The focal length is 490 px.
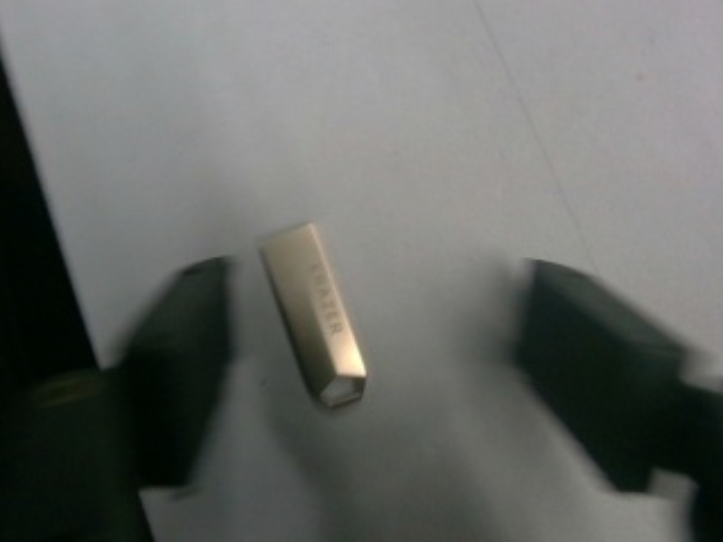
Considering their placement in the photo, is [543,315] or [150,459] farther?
[543,315]

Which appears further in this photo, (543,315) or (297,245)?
(297,245)

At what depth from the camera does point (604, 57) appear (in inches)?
4.60

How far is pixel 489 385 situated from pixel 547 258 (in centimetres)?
3.1

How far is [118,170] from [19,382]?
0.172 feet

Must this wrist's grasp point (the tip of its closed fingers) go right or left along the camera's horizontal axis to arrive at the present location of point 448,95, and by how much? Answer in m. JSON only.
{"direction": "right", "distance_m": 0.018}

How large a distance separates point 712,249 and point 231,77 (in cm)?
11.5

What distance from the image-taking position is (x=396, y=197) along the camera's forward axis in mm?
111

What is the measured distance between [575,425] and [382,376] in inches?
1.62

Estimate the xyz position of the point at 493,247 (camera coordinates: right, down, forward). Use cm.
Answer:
(2.9, -0.5, 11.1)

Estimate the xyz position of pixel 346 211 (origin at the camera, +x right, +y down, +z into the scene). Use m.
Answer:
(-0.003, -0.013, 0.111)

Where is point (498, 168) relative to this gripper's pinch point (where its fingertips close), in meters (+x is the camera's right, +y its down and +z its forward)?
(0.029, -0.030, 0.000)

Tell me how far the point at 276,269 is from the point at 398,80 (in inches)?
2.05

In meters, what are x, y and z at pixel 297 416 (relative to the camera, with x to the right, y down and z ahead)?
(-0.014, 0.031, 0.105)

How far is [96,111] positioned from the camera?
0.110m

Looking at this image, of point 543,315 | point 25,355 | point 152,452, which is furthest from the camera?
point 25,355

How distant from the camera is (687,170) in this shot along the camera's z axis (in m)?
0.115

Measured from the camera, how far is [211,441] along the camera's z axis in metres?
0.104

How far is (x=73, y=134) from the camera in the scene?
10.9 centimetres

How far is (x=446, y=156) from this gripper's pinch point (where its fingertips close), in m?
0.037

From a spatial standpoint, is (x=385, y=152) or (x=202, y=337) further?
(x=385, y=152)

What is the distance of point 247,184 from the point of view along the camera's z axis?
11.0 centimetres

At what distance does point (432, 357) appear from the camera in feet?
0.355

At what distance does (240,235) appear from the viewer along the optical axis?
10.9cm

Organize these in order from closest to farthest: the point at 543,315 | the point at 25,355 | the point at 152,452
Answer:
the point at 152,452 < the point at 543,315 < the point at 25,355

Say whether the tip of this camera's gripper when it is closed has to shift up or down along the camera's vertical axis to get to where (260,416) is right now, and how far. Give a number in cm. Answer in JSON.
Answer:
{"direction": "down", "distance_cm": 2.5}
